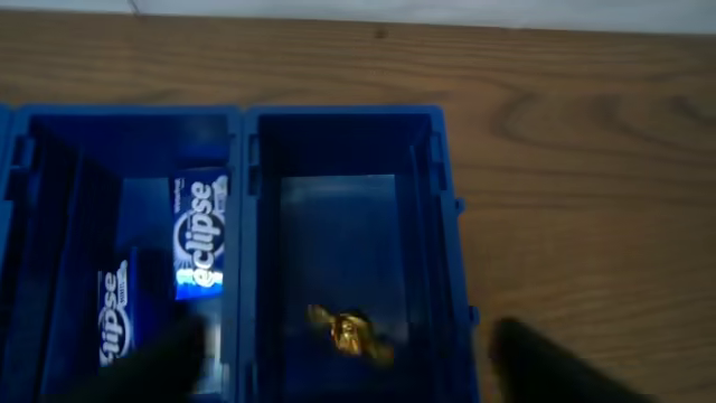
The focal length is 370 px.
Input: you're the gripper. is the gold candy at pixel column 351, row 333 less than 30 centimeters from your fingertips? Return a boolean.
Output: True
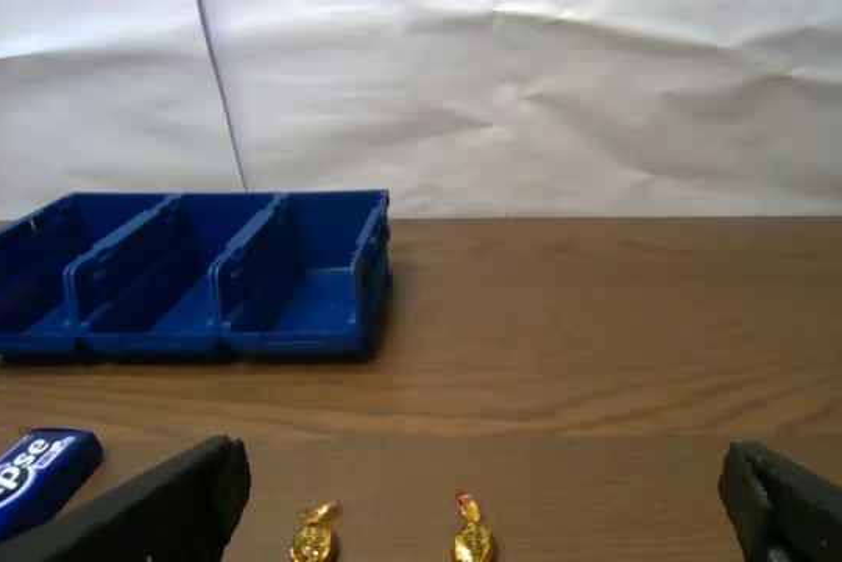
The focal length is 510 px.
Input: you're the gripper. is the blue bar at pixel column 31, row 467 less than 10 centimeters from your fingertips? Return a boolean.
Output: False
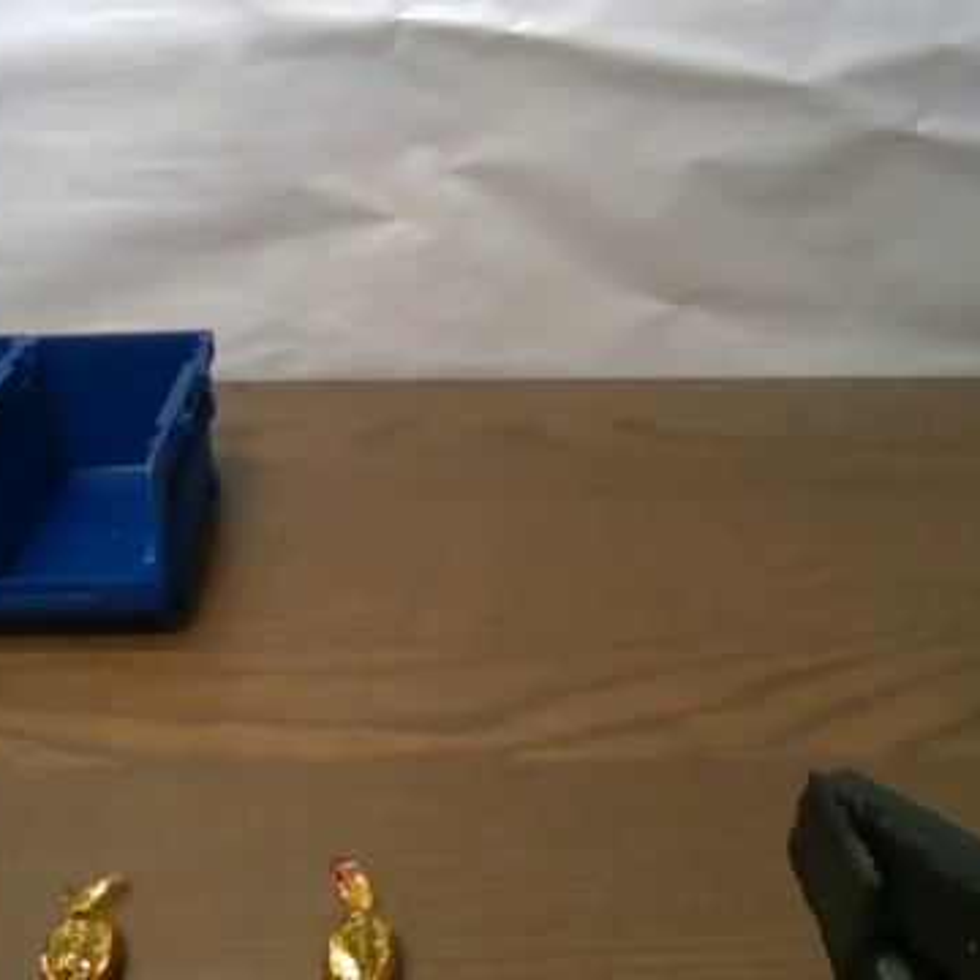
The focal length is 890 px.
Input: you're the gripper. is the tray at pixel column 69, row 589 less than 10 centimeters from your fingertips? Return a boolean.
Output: False
